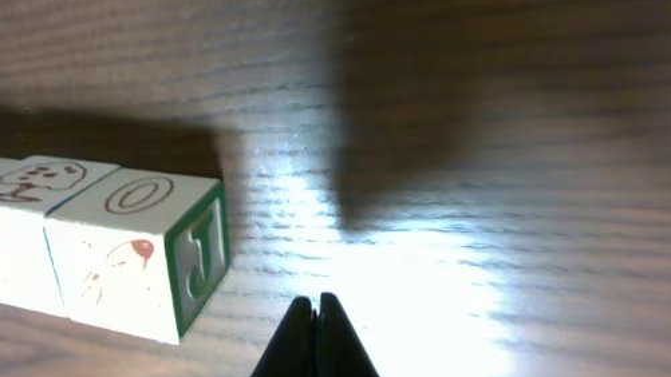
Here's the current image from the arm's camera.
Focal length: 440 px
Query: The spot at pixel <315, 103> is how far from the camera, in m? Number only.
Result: 0.100
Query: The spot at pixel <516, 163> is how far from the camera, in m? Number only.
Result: 0.096
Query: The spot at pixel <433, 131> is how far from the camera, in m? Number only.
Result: 0.097
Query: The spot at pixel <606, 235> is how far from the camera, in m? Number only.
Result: 0.099
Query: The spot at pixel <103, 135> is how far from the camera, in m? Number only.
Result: 0.114
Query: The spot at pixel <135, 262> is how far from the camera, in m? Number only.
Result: 0.091
